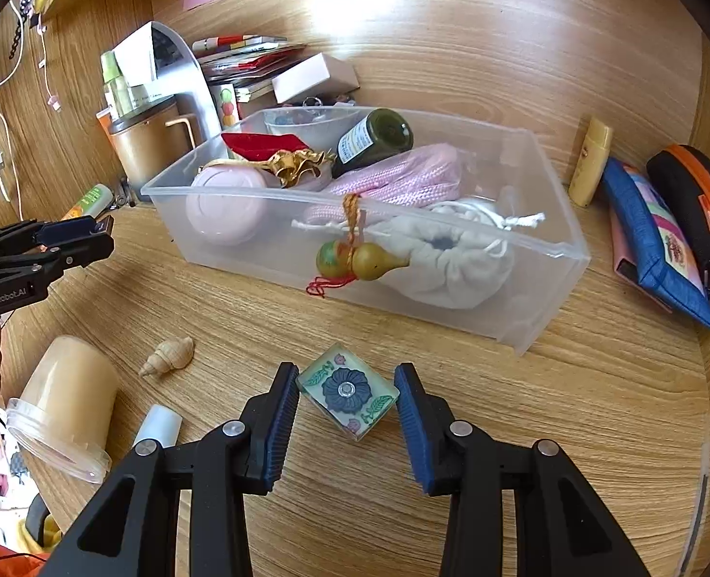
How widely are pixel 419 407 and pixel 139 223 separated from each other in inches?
13.41

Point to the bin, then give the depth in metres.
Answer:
(542, 296), 0.118 metres

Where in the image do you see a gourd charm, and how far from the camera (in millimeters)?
(363, 261), 130 millimeters

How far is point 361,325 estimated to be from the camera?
0.172 m

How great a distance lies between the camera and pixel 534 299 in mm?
121

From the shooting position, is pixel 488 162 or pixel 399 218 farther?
pixel 488 162

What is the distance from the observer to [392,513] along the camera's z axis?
0.104 metres

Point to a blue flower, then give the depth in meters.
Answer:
(346, 392), 0.111 meters

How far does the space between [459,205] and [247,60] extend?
25.9 centimetres

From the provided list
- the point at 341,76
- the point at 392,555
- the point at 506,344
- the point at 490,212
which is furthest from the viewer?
the point at 341,76

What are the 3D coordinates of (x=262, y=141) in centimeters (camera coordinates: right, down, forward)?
(-8.1, -13.2, 23.6)

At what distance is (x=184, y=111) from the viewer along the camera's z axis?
27.4cm

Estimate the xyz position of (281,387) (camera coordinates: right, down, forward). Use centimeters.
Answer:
(-2.5, 3.4, 9.8)

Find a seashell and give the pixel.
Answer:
(168, 357)

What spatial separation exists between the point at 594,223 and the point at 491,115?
6.50 inches

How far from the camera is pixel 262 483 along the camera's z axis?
6.0 centimetres

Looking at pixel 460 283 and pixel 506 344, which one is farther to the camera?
pixel 506 344

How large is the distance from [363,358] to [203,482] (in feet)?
0.374

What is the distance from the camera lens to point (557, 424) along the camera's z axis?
122 mm

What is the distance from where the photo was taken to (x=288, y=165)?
19.8 cm

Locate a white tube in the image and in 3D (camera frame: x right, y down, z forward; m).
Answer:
(157,424), at (-0.101, 0.069, 0.117)

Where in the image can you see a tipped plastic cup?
(63, 407)

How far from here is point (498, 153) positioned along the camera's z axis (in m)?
0.216
